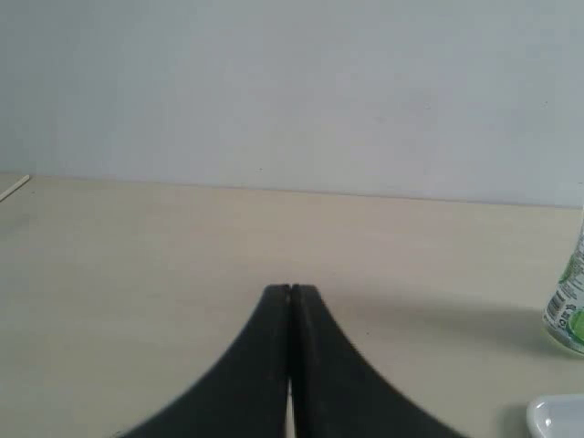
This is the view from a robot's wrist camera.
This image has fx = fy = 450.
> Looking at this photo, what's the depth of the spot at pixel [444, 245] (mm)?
589 mm
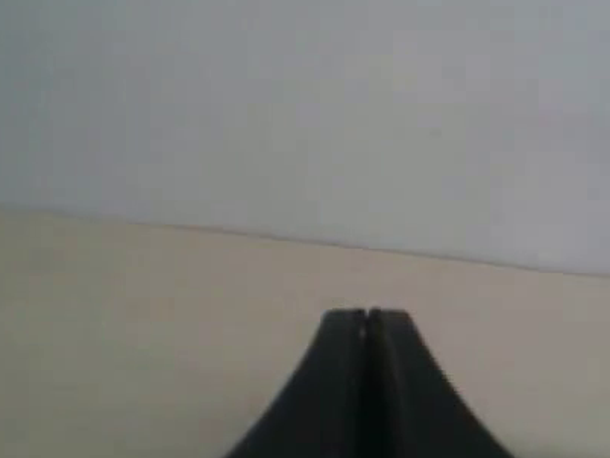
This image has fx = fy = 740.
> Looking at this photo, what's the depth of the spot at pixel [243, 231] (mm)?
703 mm
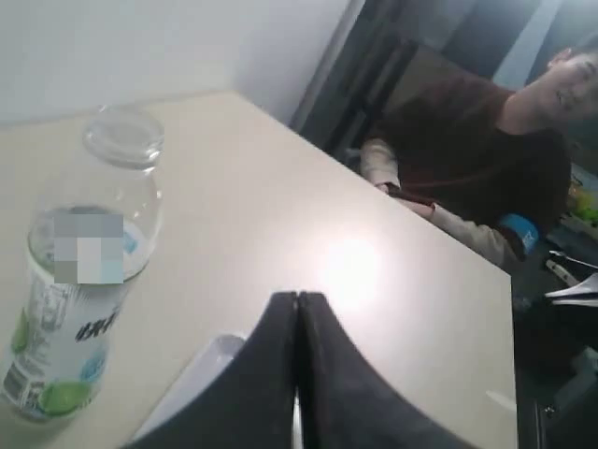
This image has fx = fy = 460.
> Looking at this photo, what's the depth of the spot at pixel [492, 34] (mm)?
1962 mm
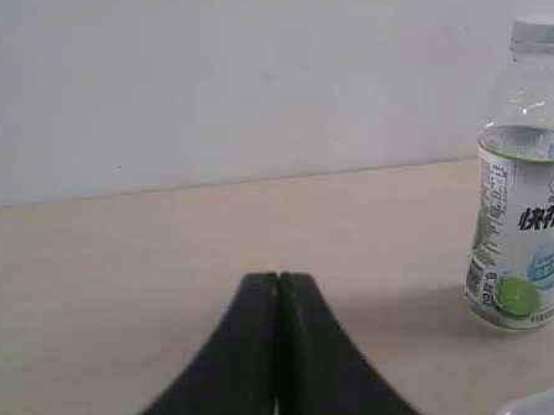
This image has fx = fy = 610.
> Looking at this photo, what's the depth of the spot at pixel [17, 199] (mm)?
679 mm
